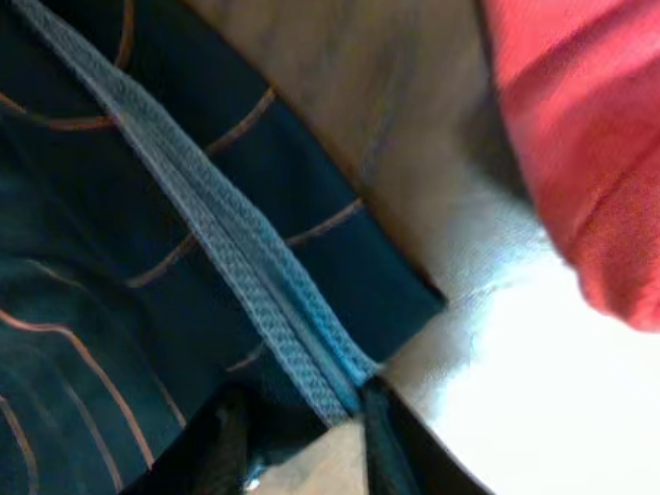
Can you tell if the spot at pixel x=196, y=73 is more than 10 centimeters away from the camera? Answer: no
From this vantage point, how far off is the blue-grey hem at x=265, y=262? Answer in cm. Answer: 8.3 centimeters
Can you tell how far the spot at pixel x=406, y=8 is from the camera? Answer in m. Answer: 0.075 meters
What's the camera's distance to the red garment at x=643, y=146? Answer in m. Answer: 0.060 meters
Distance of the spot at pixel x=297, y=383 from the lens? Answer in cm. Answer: 8.7 centimeters
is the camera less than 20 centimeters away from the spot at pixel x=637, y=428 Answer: yes
